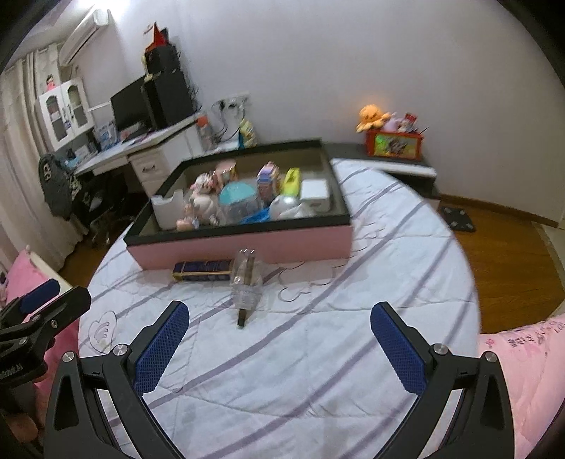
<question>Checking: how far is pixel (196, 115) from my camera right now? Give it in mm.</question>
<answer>1241 mm.</answer>
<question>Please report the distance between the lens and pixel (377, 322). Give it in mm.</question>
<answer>100 mm.</answer>
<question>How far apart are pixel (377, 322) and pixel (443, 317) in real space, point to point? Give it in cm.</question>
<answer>12.6 cm.</answer>
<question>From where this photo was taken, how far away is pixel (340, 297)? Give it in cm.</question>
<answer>20.0 cm.</answer>
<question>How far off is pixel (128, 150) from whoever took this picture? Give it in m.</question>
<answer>1.024 m.</answer>
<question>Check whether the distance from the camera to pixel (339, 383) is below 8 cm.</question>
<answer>No.</answer>
